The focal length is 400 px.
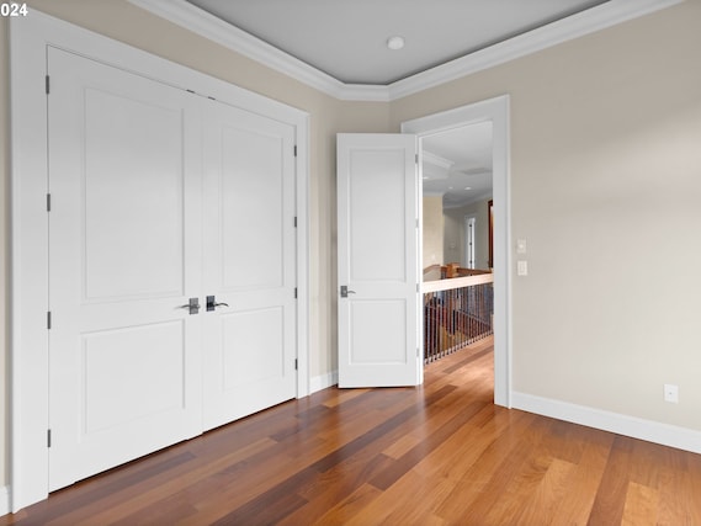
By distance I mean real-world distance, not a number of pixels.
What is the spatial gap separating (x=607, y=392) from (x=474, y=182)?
23.1 ft

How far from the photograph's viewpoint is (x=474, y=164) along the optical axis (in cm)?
715

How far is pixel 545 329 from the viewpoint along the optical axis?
2958mm

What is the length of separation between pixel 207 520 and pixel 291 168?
252cm

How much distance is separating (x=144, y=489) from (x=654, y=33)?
4.09 m

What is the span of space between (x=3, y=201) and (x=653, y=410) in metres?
3.93

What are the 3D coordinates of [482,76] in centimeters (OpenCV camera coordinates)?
(110, -155, 326)

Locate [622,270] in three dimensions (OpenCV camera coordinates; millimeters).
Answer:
(1841, 49, 2598)

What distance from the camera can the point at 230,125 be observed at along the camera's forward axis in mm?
2967

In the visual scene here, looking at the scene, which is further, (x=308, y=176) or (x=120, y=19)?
(x=308, y=176)

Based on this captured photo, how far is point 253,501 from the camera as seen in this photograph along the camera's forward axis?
202 centimetres

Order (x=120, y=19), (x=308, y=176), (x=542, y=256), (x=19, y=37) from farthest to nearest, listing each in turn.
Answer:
(x=308, y=176) > (x=542, y=256) > (x=120, y=19) > (x=19, y=37)

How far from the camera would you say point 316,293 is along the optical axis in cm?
362

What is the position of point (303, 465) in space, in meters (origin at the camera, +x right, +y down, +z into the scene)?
(-0.27, 1.19, 2.35)

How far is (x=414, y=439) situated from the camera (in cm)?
263

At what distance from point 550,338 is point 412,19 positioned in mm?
2542

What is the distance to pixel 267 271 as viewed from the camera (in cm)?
323

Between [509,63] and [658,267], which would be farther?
[509,63]

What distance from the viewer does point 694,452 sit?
234 centimetres

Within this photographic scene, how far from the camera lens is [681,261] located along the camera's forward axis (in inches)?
93.8

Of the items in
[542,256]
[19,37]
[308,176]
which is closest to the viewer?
[19,37]

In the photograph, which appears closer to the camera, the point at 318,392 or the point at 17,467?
the point at 17,467

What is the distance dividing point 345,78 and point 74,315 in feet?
9.54
